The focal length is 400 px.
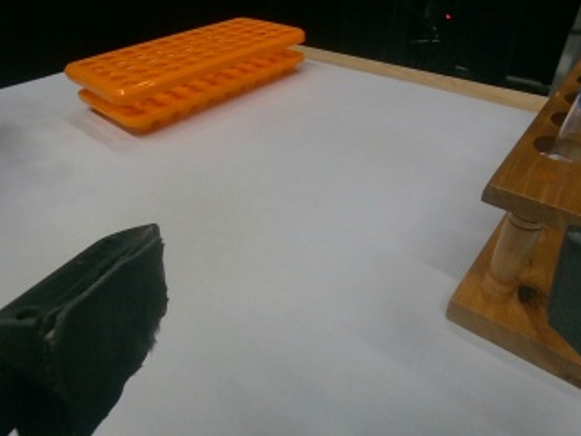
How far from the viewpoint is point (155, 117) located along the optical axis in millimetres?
382

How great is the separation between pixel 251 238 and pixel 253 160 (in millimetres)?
98

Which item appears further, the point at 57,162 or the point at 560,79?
the point at 560,79

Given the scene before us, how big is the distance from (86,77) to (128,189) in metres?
0.153

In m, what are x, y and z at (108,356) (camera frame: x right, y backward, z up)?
(-0.031, -0.069, -0.024)

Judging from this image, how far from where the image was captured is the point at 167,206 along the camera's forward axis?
297 mm

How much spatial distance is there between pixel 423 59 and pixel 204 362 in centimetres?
190.4

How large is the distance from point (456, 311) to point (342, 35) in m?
1.518

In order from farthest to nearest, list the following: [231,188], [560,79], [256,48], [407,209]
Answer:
[560,79] > [256,48] > [231,188] > [407,209]

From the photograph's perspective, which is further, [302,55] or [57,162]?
[302,55]

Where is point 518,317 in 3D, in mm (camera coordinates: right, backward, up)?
(107, -179, -47)

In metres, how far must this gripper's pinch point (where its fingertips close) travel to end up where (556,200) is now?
0.083

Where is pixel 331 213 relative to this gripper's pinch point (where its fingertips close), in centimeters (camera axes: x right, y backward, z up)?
(1.3, -16.2, 1.0)

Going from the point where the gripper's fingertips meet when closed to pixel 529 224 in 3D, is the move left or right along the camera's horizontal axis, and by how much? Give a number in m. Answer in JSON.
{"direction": "right", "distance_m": 0.080}

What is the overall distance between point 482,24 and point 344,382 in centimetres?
192.4

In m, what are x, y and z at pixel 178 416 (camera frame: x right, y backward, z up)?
(-0.048, -0.175, -0.087)

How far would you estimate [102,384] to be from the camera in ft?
0.222

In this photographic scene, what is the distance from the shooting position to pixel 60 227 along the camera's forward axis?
0.944ft

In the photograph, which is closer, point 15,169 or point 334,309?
point 334,309

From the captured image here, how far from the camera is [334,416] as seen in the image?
167mm

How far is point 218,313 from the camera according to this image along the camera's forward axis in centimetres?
21.6

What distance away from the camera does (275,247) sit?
0.826 feet

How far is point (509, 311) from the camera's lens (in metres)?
0.182

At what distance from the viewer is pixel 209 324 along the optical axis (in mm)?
211

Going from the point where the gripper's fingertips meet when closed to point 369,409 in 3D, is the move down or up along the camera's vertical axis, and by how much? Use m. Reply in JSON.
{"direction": "down", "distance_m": 0.076}

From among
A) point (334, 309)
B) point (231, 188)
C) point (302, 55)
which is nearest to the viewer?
point (334, 309)
